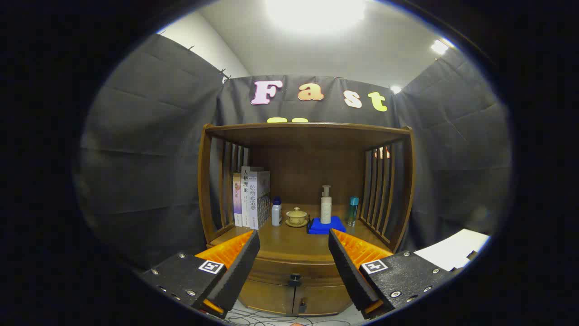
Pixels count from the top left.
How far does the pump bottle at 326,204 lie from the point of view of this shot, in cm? It's 55.1 cm away.
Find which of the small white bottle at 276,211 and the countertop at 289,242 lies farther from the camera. The small white bottle is more distant.
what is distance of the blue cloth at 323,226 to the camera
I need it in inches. 19.8 in.
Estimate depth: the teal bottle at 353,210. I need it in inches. The teal bottle at 353,210 sits about 21.0 in away.
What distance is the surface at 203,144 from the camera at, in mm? Maybe 330 mm.
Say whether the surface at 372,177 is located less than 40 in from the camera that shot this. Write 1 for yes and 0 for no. 1
